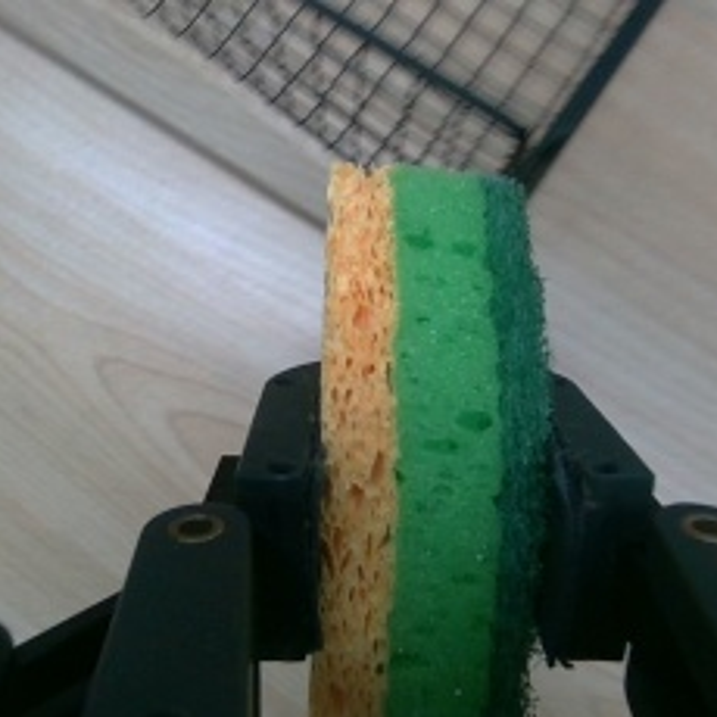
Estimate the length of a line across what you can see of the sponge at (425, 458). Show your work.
Physical size ≈ 2.5 cm
Endpoints: (328, 455), (543, 462)
Size in pixels = √((543 - 328)² + (462 - 455)²) = 215 px
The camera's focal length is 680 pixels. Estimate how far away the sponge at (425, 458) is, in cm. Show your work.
Distance from the camera = focal length · physical size / size in pixels = 680 · 2.5 / 215 = 7.9 cm
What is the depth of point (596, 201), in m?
0.218
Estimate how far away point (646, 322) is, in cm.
21.1
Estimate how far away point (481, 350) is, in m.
0.079
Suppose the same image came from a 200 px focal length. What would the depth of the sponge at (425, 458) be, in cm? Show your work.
Distance from the camera = focal length · physical size / size in pixels = 200 · 2.5 / 215 = 2.3 cm
